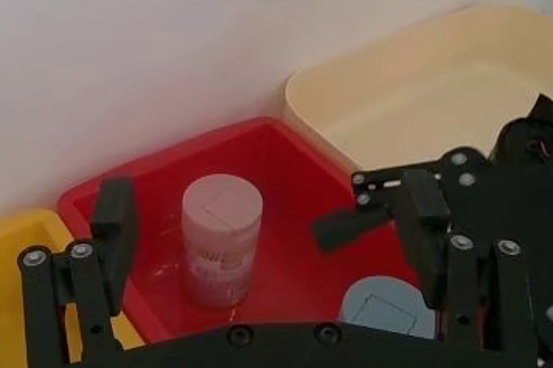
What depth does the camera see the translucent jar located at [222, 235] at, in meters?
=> 0.367 m.
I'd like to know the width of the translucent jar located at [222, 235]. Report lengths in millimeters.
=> 47 mm.
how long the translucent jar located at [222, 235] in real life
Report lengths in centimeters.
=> 9.0 cm.
